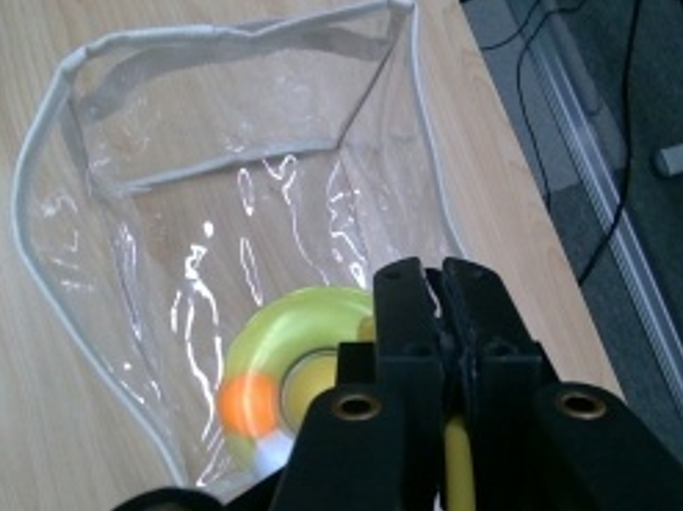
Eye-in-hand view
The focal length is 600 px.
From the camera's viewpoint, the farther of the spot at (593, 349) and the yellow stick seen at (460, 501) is the spot at (593, 349).
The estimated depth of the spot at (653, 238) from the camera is 139.1 cm.
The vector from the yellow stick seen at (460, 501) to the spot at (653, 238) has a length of 151.2 cm.
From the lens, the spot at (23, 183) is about 26.5 cm away.
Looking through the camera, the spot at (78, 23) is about 50.0 cm away.
